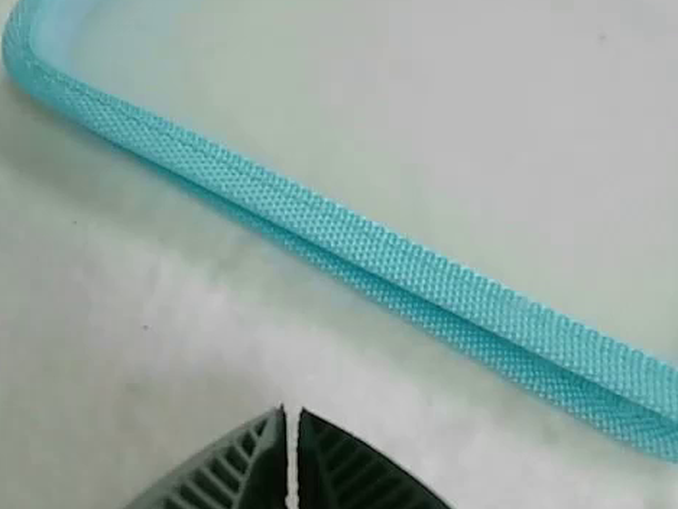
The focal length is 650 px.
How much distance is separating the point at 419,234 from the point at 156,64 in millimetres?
100

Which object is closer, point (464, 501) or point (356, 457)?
point (356, 457)

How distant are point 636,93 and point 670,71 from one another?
0.43 inches

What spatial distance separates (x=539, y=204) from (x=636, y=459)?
0.069 metres

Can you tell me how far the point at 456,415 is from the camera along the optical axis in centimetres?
16.6

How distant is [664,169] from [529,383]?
6.8cm

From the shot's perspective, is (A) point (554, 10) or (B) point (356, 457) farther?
(A) point (554, 10)

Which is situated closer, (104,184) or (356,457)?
(356,457)

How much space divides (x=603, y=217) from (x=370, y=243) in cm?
6.2

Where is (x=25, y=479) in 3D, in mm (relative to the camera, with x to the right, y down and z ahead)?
(-86, 61, 174)

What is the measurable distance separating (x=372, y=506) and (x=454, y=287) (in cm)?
8.2

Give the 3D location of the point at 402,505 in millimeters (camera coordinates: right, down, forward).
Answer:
(10, 38, 97)

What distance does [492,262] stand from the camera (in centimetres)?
17.7

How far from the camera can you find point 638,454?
15.8cm

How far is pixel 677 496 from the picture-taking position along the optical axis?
154mm

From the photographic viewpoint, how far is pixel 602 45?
19.3 cm

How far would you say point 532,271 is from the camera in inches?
6.87

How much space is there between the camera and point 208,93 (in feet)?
0.667

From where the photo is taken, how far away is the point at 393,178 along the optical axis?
188 millimetres

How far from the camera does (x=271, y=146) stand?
0.196 metres

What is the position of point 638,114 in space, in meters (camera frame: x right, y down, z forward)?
(0.082, -0.038, 0.185)
